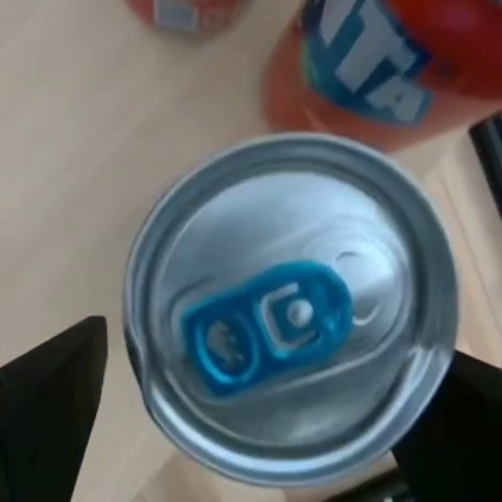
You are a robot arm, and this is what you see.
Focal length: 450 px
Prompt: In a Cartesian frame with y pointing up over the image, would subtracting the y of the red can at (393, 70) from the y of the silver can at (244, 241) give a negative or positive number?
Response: negative

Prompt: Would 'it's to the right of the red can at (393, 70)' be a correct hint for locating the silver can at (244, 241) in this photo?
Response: no

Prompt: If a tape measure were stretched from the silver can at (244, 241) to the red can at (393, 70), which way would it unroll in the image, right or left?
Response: right

